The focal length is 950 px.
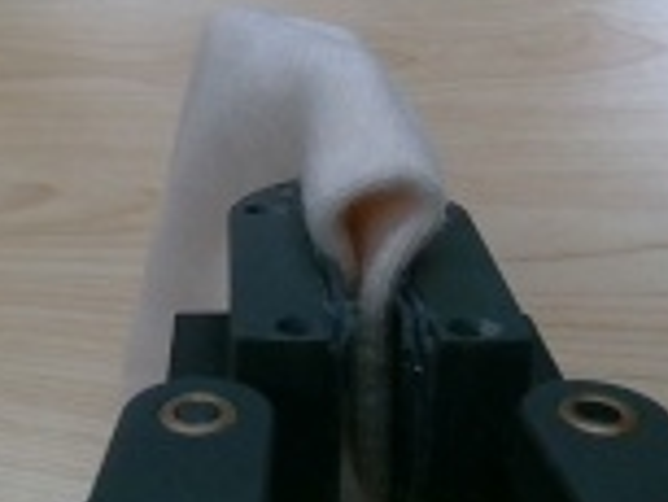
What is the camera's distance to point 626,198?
0.228 m

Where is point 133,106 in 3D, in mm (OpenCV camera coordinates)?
(-62, -44, 287)

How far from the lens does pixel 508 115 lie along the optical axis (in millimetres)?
254

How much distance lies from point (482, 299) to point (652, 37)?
0.203 m

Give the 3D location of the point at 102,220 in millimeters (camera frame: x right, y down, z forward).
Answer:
(-64, -8, 257)

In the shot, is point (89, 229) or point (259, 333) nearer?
point (259, 333)

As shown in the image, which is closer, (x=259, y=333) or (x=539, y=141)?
(x=259, y=333)

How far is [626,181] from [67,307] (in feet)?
0.463

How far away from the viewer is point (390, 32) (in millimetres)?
287

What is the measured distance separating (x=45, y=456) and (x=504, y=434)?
156 mm

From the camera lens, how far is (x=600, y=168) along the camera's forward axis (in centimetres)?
23.6

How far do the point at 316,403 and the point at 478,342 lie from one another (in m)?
0.014

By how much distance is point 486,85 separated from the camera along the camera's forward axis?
0.864ft

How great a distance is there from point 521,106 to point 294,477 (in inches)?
7.48

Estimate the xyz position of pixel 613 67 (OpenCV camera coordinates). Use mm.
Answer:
(74, -49, 258)

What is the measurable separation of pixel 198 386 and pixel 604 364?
0.143 metres

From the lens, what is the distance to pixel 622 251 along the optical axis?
0.718 feet

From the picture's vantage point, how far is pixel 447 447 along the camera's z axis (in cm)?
8.0

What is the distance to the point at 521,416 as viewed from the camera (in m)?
0.074

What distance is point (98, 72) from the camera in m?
0.303
